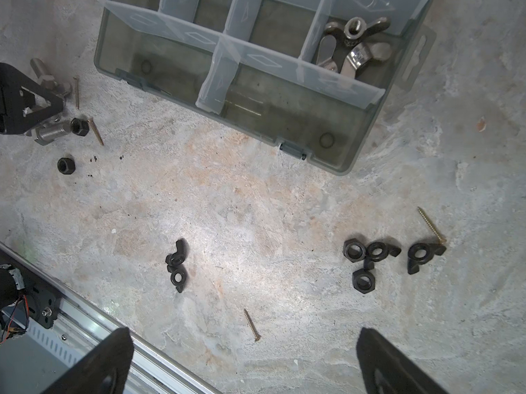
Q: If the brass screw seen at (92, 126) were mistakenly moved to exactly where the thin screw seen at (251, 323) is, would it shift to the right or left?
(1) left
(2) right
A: (2)
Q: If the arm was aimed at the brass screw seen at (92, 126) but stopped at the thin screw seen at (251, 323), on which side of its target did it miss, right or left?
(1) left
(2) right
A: (2)
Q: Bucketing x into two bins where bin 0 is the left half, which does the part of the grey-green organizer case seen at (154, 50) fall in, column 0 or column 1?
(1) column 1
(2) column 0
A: (2)
